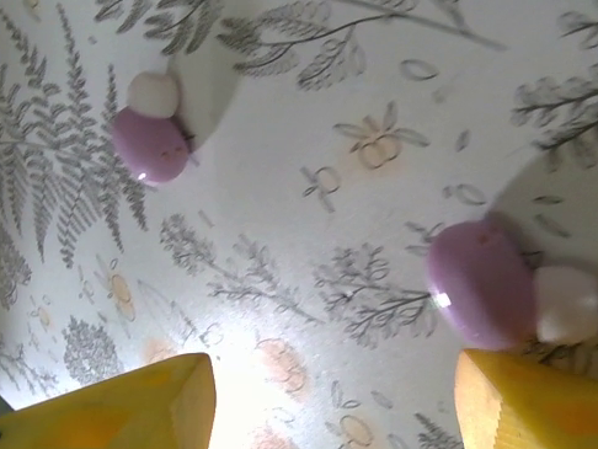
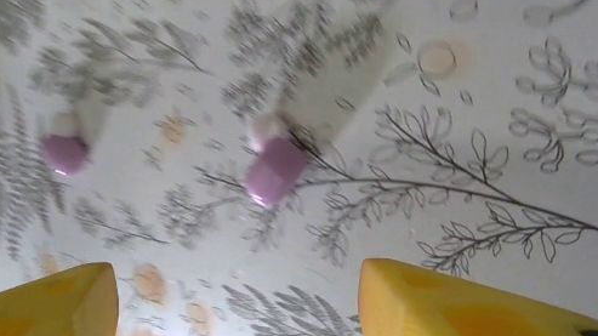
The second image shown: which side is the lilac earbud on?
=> left
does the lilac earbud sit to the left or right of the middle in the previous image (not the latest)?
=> left
